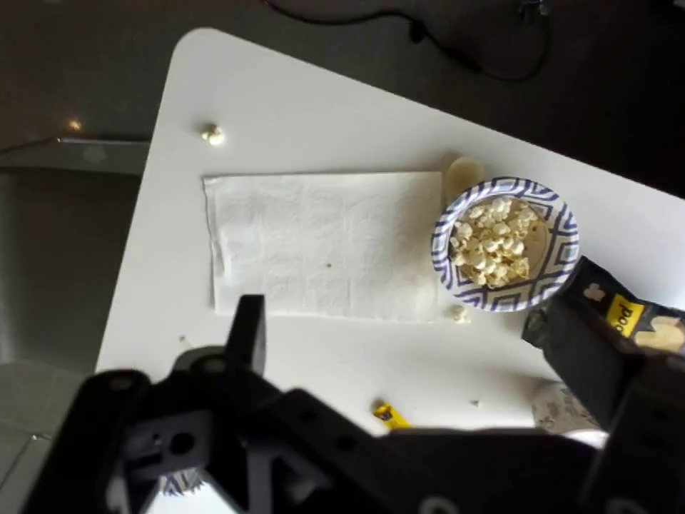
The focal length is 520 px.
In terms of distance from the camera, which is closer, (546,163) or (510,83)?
(546,163)

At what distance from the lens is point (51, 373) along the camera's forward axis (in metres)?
1.620

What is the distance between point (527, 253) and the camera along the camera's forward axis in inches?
23.36

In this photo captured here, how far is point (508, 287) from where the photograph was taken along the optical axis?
60.0 centimetres

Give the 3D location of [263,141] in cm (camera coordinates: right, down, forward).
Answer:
(-9.1, -13.2, 59.7)

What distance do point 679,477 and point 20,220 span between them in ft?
3.781

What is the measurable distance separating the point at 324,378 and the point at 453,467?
0.610 m

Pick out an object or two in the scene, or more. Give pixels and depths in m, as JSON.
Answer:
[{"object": "packet", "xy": [390, 414], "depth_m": 0.679}]

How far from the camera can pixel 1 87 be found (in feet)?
4.720

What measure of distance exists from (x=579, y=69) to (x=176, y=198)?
1.044 metres

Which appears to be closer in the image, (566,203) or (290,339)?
(566,203)

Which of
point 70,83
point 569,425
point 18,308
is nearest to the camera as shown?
point 569,425

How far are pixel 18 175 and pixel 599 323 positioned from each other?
3.642ft

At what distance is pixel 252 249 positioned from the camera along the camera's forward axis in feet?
2.091

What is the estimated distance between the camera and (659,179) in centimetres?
129.9

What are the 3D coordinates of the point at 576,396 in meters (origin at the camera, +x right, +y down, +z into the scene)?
(0.064, 0.038, 0.148)

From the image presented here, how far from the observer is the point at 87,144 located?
1.452 m

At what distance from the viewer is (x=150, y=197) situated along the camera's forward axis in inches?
24.97
